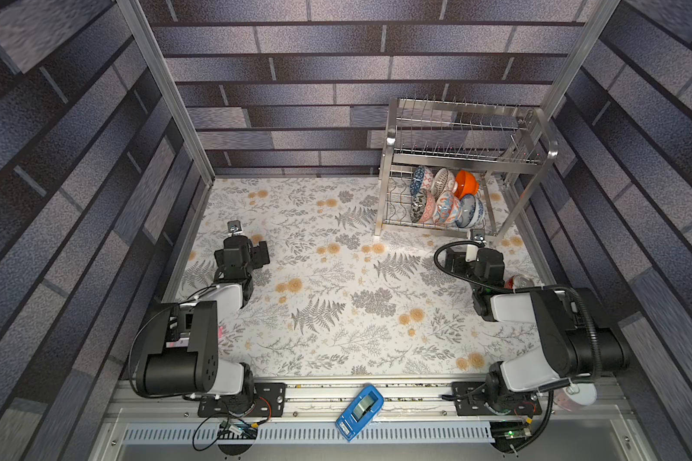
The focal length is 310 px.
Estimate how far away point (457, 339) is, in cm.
85.0
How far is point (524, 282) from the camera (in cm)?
83.0
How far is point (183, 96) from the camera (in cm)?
100.5
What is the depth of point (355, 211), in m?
1.129
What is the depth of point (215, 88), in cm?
98.9
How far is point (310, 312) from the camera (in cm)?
89.9
